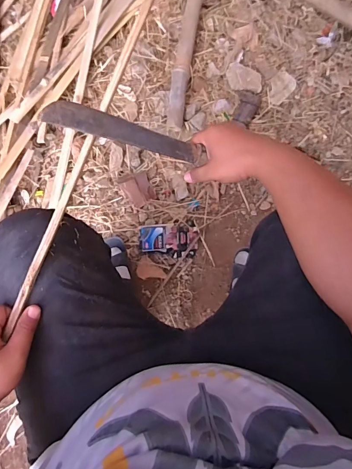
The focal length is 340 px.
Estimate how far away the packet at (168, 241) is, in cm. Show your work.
Endpoints: (138, 240), (198, 240)
Physical size: about 15.0 cm
Size in pixels = 198 - 138 = 60 px
Depth = focal length * physical size / size in pixels = 340 * 15.0 / 60 = 85.0 cm
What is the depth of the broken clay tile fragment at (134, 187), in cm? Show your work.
Endpoints: (127, 174), (142, 207)
Physical size: about 9.5 cm
Size in pixels = sqrt((142 - 127)^2 + (207 - 174)^2) = 36 px
Depth = focal length * physical size / size in pixels = 340 * 9.5 / 36 = 89.7 cm
